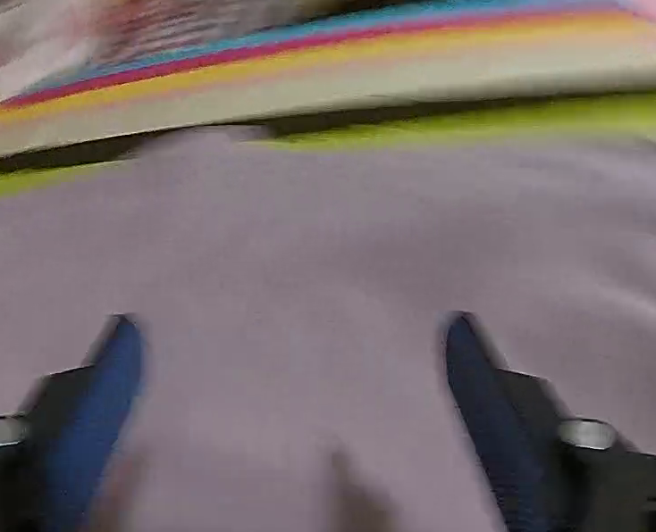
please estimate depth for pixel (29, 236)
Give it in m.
It's 0.37 metres away.
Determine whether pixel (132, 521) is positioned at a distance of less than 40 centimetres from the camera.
Yes.
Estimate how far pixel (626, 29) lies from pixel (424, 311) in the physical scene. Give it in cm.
I'd say 37 centimetres.
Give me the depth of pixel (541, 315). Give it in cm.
Somewhere near 23 centimetres.
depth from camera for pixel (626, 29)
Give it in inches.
It's 17 inches away.
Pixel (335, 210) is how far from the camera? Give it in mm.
Somewhere near 310 millimetres.
